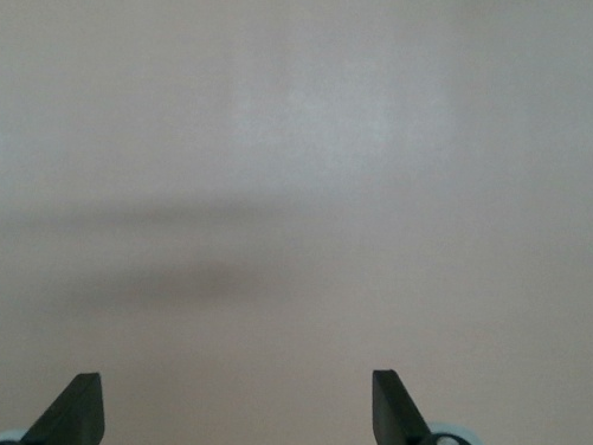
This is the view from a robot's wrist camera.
What distance is there between the spot at pixel 46,402 and the spot at pixel 314,91? Give it in centimeters.
Answer:
53.8
The spot at pixel 71,178 is less than 130 cm from camera, true? (Y/N)
Answer:
Y.
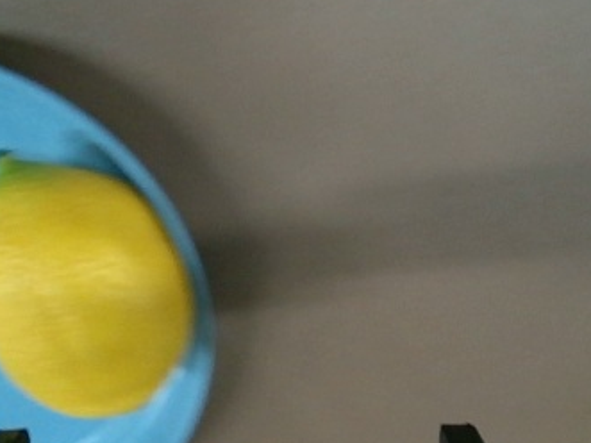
What distance is there between the spot at pixel 454,65 and the spot at pixel 231,193? Give it in centimeters.
Answer:
8.8
The spot at pixel 582,147 is less than 43 cm from camera, true? (Y/N)
Answer:
Y.
